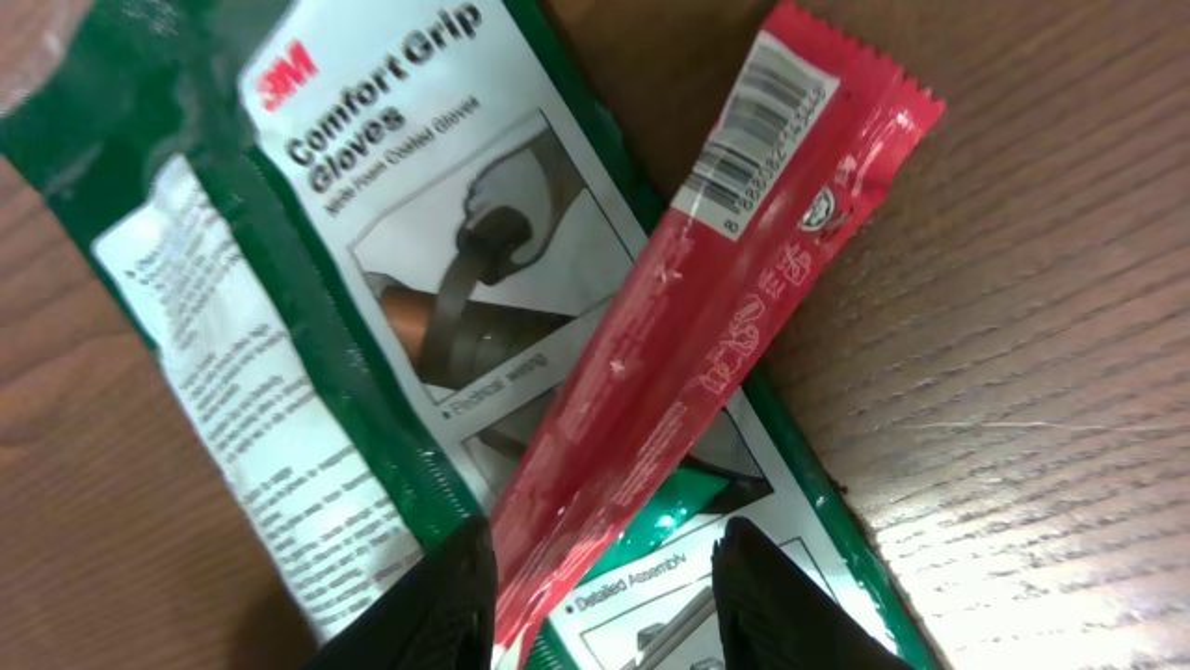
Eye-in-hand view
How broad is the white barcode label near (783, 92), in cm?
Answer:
1.3 cm.
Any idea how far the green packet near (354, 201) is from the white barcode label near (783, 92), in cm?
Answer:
8.6 cm.
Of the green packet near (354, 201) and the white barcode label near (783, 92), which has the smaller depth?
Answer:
The white barcode label.
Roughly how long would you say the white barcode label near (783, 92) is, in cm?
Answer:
2.9 cm.
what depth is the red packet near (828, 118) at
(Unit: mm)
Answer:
92 mm.
